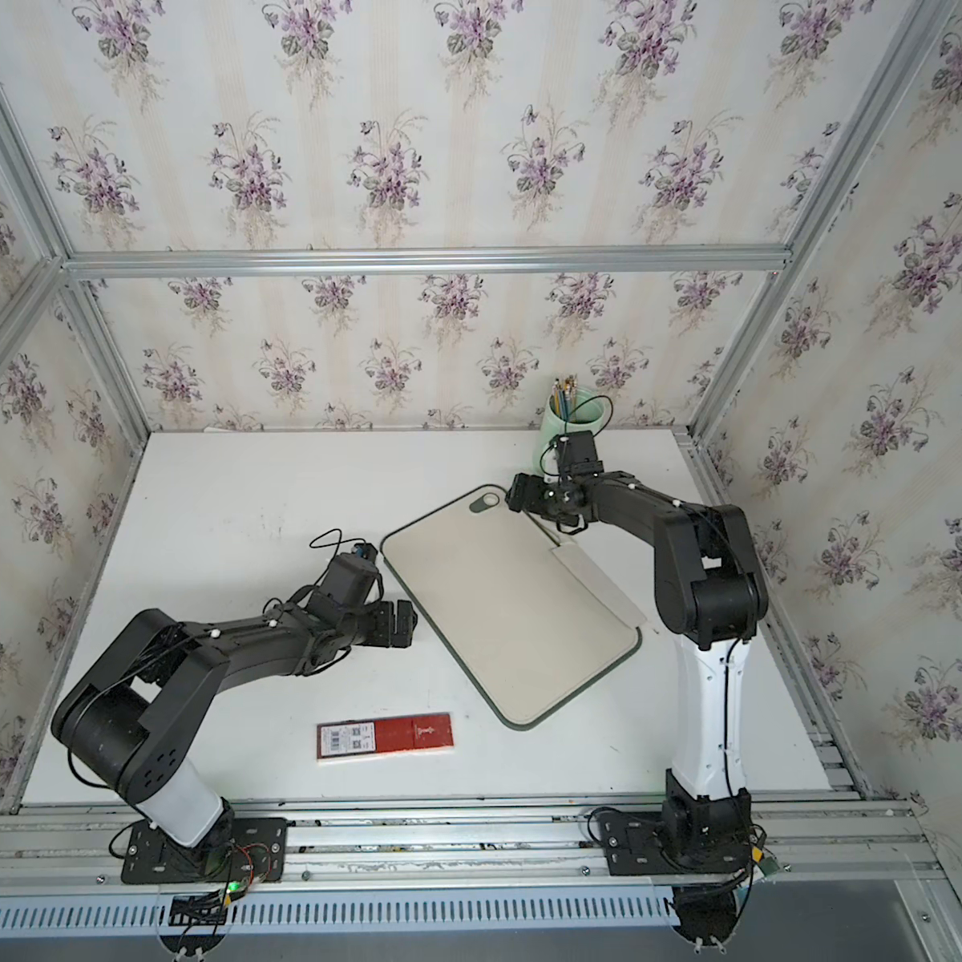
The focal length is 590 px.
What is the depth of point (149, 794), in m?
0.460
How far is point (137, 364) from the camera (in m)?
1.147
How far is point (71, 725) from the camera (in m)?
0.461
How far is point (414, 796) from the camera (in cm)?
79.4
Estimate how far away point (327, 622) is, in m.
0.731
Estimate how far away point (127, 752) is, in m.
0.444
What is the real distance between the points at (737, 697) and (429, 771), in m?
0.416
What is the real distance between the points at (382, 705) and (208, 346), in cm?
72.8
